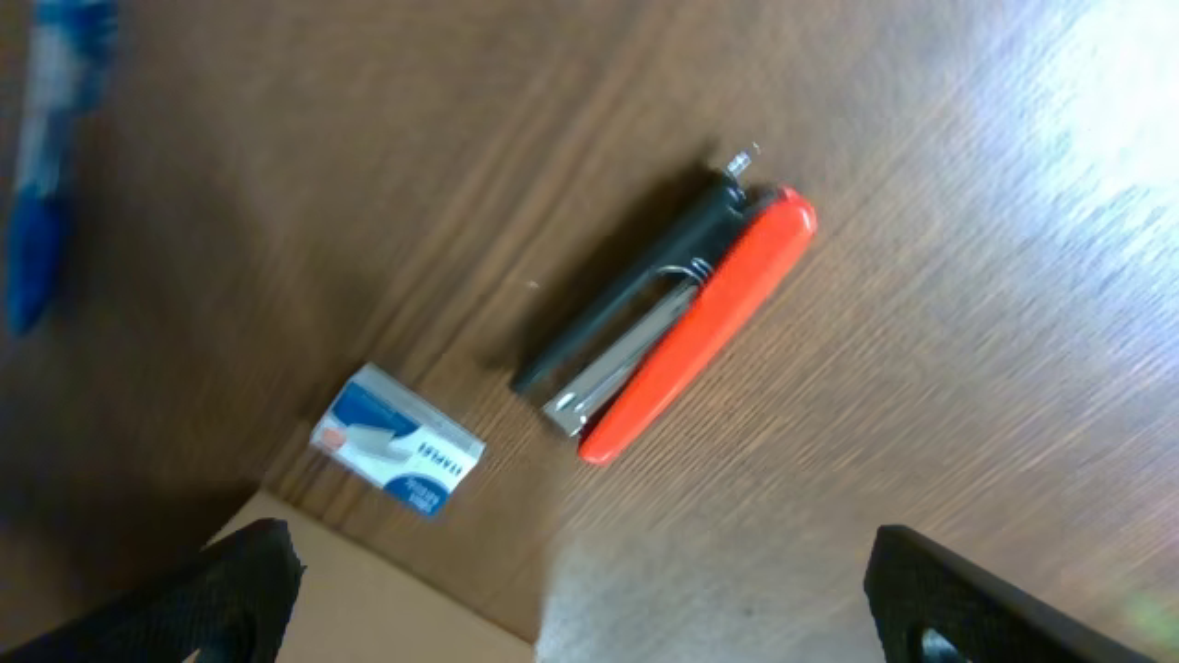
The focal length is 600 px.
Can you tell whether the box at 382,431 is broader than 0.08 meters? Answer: no
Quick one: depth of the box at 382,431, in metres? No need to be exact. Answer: 0.21 meters
